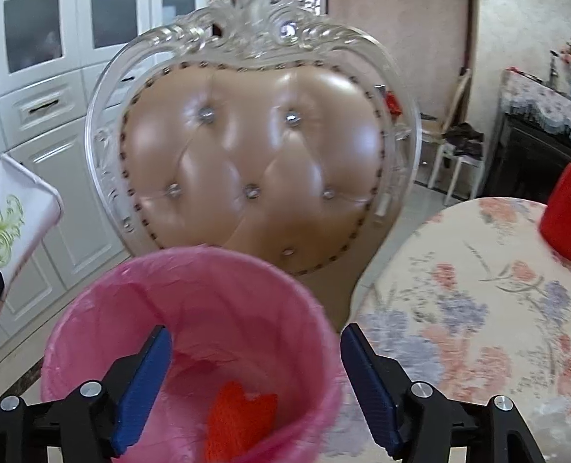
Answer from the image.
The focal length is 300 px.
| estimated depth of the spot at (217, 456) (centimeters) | 24 |
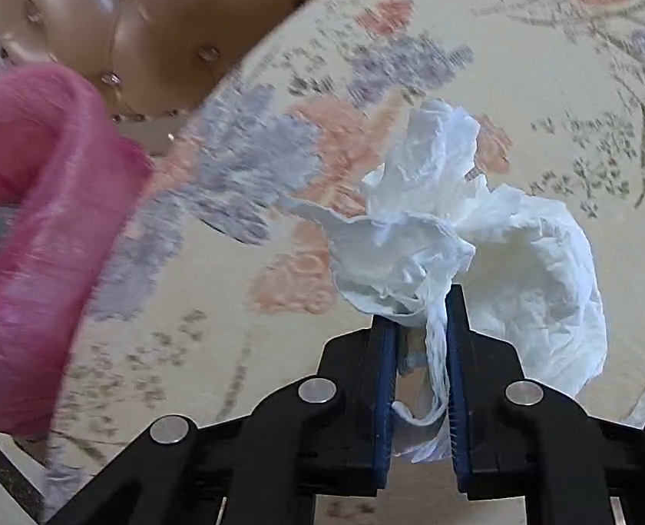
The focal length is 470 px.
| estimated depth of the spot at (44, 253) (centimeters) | 19 |
